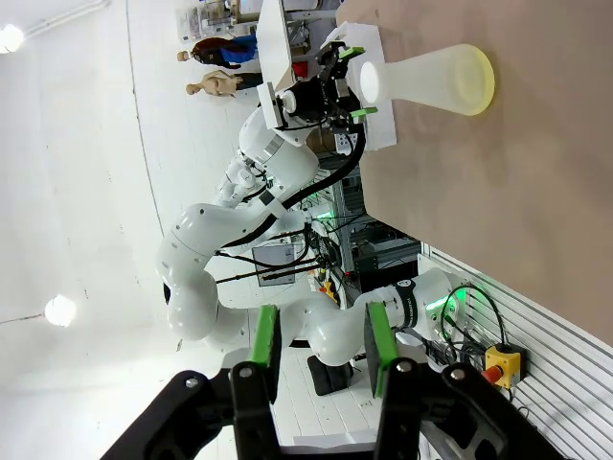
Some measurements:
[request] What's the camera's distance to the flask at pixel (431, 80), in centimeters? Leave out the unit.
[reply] 34.6
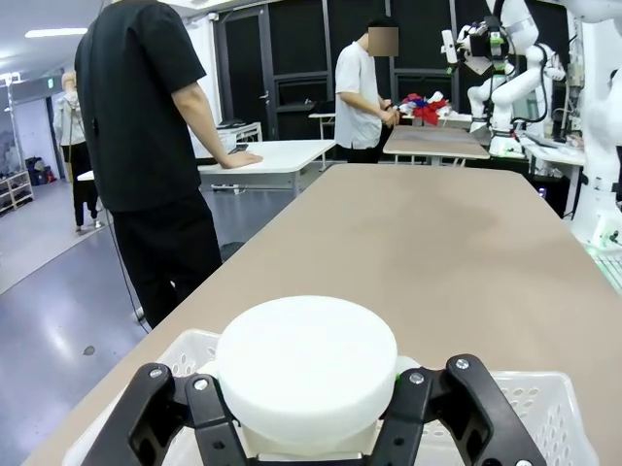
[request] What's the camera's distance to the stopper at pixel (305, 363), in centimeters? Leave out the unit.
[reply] 9.0
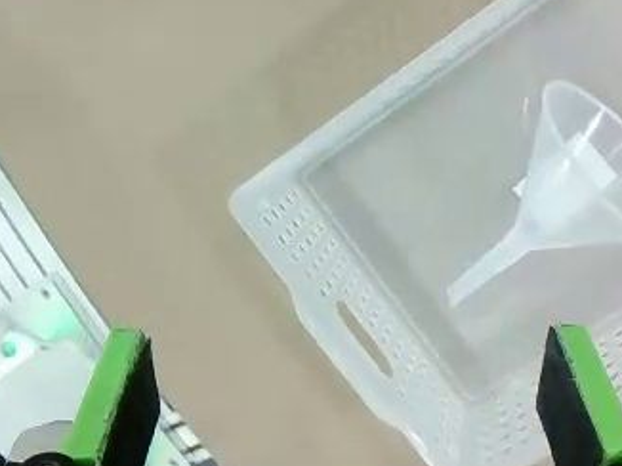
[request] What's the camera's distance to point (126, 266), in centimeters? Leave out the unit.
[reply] 45.1
